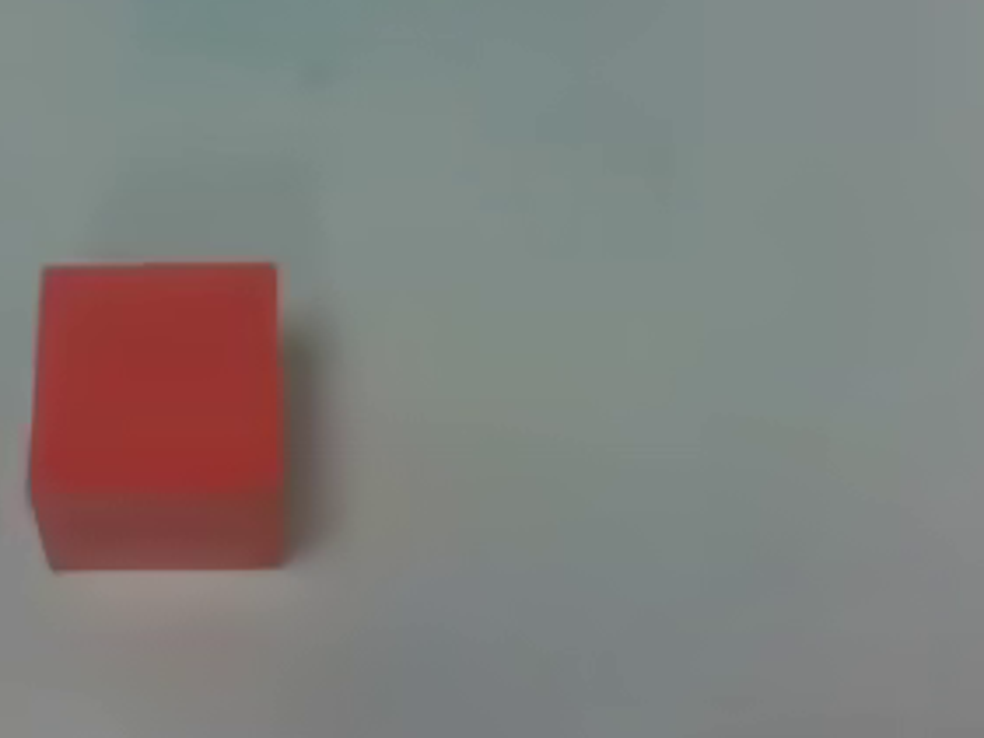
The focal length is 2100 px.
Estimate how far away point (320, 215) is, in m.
0.373
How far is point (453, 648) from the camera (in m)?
0.332
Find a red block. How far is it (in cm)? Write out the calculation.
Location: (159, 421)
Opposite edges: (157, 267), (157, 568)
Size in the image = 568 - 267 = 301 px
Real size ~ 4.8 cm
Depth = focal length * real size / size in the image = 2100 * 4.8 / 301 = 33.5 cm
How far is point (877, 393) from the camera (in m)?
0.353
